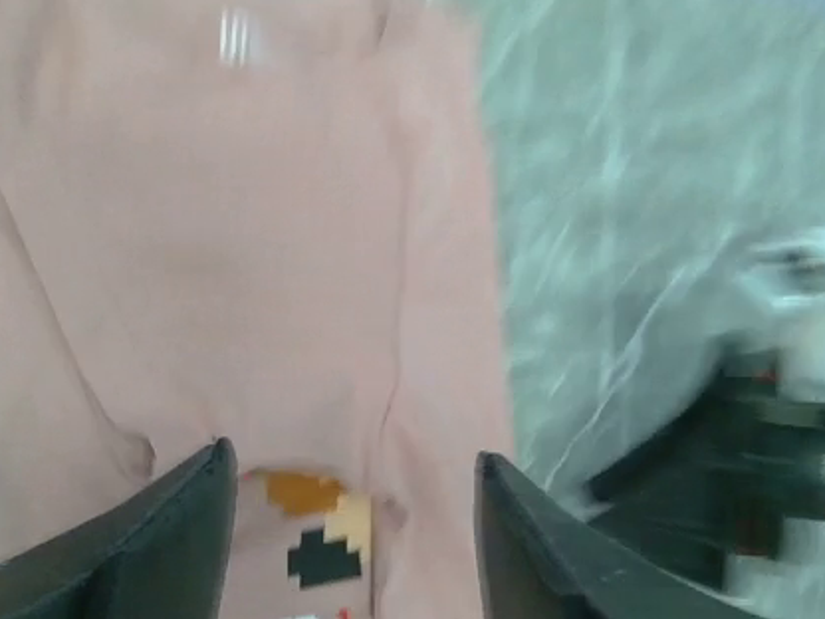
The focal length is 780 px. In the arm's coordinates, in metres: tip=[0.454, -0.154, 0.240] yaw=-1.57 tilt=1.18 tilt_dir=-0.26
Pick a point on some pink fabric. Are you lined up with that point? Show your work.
Pink fabric: at (203, 235)
Going straight down, the gripper lands at: (113, 509)
Gap right in the picture ~ 0.028 m
Gap up in the picture ~ 0.126 m
Picture right, in the arm's axes = (cos(yaw), sin(yaw)) = (cos(-1.57), sin(-1.57)) = (0.001, -1.000)
Picture up, in the arm's axes = (-sin(yaw), cos(yaw)) = (1.000, 0.001)
Move = gap right * picture right + gap up * picture up = 0.028 * (0.001, -1.000) + 0.126 * (1.000, 0.001) = (0.126, -0.028) m
New position = tip + move = (0.454, -0.154) + (0.126, -0.028) = (0.580, -0.182) m
Distance to move = sqrt(0.126**2 + (-0.028)**2) = 0.129 m
Lined up (within 0.02 m)? 0.129 >= 0.02, so no
